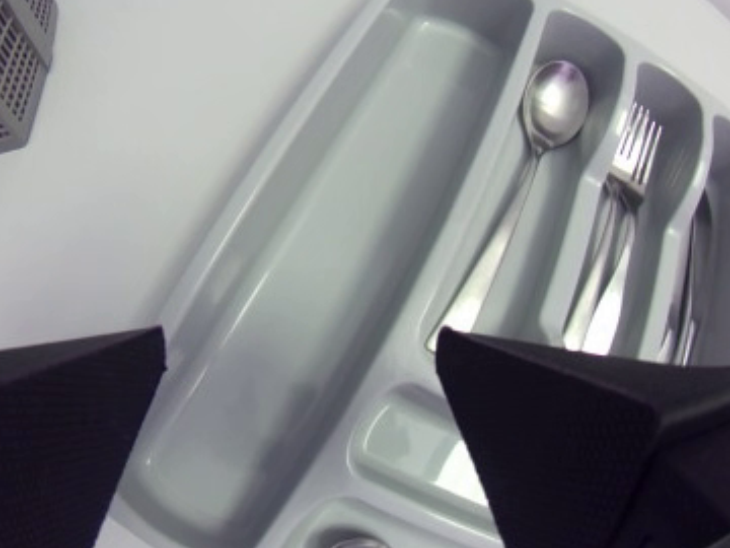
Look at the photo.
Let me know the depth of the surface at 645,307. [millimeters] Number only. 220
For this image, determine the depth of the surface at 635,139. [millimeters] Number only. 257
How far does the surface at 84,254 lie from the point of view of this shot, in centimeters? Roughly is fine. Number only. 22
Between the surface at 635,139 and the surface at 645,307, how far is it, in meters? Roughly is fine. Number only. 0.11
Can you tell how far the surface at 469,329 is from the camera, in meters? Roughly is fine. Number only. 0.23
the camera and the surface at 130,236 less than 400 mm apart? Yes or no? Yes
